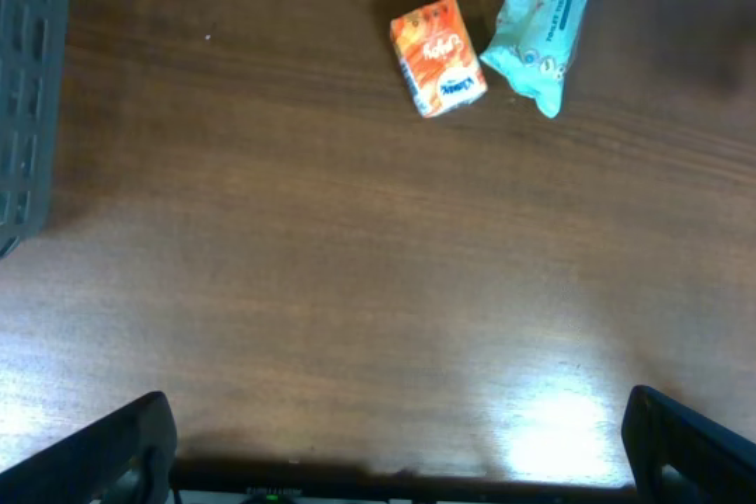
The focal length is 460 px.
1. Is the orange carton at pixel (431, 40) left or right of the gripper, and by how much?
It comes to 2.2 centimeters to the right.
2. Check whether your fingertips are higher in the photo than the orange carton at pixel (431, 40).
No.
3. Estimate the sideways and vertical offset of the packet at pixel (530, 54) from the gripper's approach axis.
It's 9.6 centimeters to the right and 5.7 centimeters up in the gripper's frame.
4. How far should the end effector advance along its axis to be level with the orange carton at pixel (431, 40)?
Looks like 30.6 centimeters.
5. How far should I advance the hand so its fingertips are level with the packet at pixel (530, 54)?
About 29.8 centimeters.
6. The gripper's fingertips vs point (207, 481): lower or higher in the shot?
In the shot, the gripper's fingertips appear higher than point (207, 481).
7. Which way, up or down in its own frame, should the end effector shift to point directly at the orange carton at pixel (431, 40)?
You'd move up.
